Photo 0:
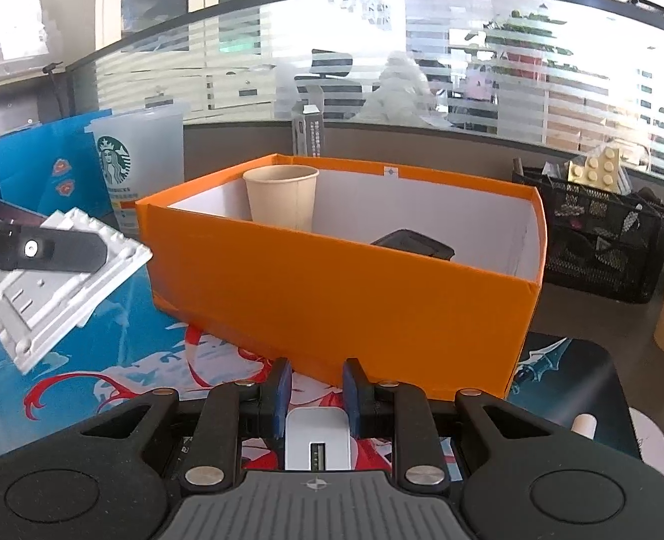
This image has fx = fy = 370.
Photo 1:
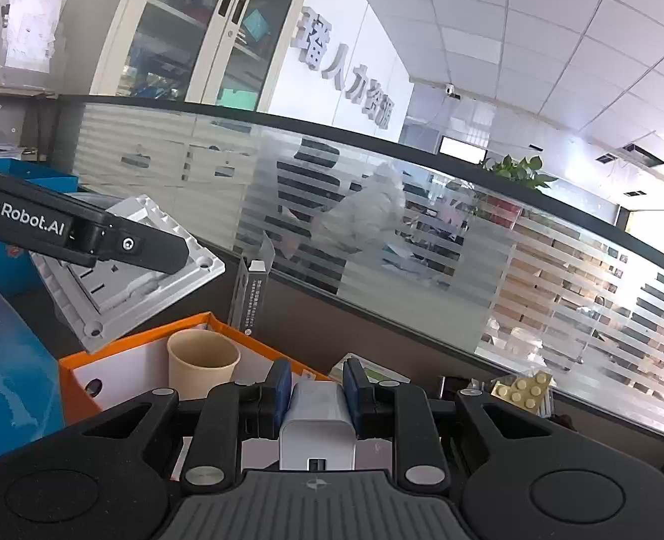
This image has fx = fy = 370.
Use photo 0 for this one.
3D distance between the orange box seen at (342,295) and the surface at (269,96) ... 46 centimetres
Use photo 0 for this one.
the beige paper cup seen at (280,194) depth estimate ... 34 centimetres
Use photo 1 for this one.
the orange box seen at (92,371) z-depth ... 27 centimetres
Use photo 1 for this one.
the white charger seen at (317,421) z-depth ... 9 centimetres
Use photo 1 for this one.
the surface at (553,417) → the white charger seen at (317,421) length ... 43 centimetres
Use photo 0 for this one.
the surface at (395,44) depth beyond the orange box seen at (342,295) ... 23 centimetres
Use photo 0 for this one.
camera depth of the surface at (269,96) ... 54 centimetres
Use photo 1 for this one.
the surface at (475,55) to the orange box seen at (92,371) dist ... 390 centimetres
